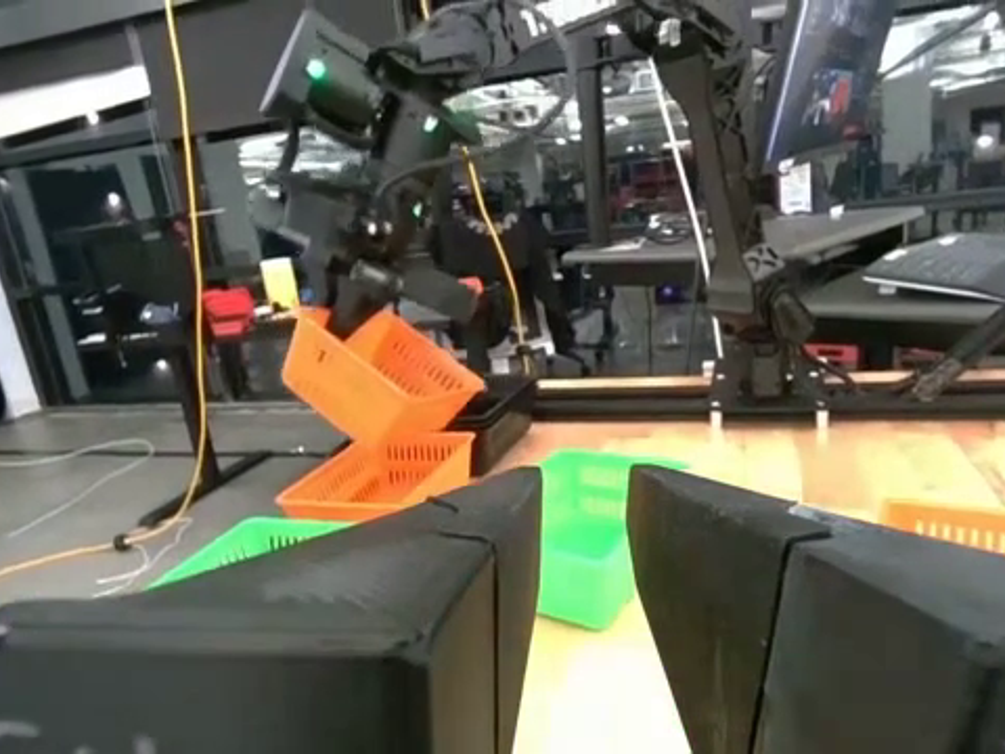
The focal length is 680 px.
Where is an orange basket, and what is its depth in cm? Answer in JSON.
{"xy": [380, 478], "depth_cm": 63.1}
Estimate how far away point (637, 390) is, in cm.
84.7
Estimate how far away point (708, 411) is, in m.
0.770
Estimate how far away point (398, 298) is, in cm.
52.9
